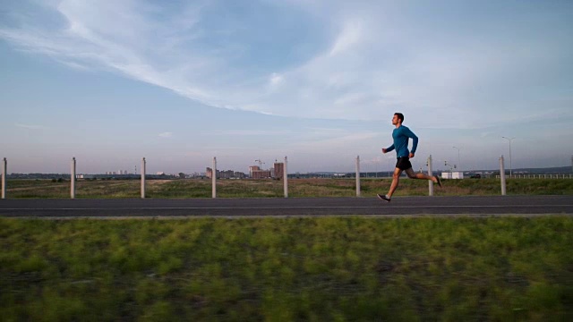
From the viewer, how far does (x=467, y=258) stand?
511 centimetres

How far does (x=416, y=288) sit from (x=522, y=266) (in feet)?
4.63

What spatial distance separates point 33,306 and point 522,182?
5503 centimetres

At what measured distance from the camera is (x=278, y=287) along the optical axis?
414 cm

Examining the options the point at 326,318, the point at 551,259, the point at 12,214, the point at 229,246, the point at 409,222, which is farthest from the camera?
the point at 12,214

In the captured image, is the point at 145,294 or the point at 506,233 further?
the point at 506,233

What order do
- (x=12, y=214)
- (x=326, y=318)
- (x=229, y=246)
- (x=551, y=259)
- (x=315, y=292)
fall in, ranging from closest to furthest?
1. (x=326, y=318)
2. (x=315, y=292)
3. (x=551, y=259)
4. (x=229, y=246)
5. (x=12, y=214)

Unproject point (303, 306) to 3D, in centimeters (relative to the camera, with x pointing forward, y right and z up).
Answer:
(356, 14, -119)

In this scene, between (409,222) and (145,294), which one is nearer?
(145,294)

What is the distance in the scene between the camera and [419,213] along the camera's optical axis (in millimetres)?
8555

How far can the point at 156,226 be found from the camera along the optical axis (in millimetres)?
7207

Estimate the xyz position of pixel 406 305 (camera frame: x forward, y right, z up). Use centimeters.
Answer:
(362, 100, -121)

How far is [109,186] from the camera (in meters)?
41.3

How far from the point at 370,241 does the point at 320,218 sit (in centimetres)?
161

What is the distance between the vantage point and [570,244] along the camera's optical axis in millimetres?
5633

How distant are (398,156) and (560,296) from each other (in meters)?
6.11

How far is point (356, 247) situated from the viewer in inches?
225

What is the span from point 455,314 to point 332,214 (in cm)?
524

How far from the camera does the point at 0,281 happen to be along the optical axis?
4.43m

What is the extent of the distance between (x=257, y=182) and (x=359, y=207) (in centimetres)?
4690

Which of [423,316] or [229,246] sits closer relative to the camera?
[423,316]

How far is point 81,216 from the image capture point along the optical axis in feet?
29.3

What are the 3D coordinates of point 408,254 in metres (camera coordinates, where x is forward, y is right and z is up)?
(5.38, 1.51, -1.16)
